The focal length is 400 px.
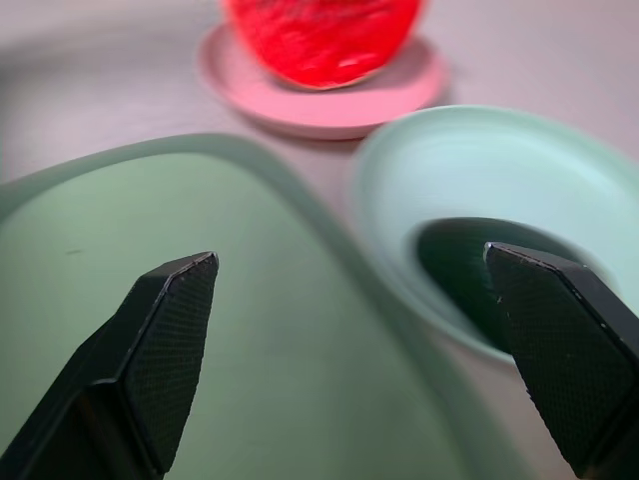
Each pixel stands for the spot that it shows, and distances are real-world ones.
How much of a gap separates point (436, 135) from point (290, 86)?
0.126 m

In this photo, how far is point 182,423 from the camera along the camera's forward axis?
7.6 centimetres

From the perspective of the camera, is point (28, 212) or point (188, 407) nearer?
point (188, 407)

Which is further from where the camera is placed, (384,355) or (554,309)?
(384,355)

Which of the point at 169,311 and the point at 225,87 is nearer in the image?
the point at 169,311

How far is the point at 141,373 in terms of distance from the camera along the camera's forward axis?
61 millimetres

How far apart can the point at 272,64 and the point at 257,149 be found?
0.077 m

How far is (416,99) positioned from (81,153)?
0.243 m

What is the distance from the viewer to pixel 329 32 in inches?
11.15

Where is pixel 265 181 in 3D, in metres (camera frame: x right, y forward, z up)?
(-0.030, 0.242, 0.036)

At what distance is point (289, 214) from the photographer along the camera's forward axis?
22.6 centimetres

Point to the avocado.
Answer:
(469, 264)

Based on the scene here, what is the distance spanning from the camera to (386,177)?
0.242m

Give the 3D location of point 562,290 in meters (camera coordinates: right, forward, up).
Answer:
(0.045, 0.071, -0.009)

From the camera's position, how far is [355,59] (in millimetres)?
293

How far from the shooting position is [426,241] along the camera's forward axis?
0.214 meters

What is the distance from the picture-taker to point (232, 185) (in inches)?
9.39

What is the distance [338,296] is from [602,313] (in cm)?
13.4
